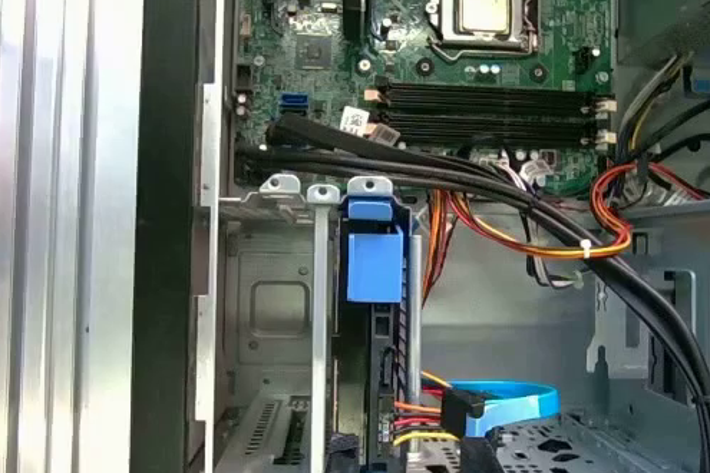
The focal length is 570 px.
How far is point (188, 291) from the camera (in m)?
0.195
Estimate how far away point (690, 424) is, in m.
0.285
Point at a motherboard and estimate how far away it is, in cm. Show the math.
Position in the image: (426, 17)
Opposite edges: (239, 37), (612, 40)
Size in the image = sqrt((612 - 239)**2 + (40 - 37)**2) = 373 px
True size ~ 24.4 cm
Distance from the camera = focal length * true size / size in the image = 570 * 24.4 / 373 = 37.3 cm
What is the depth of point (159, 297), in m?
0.193
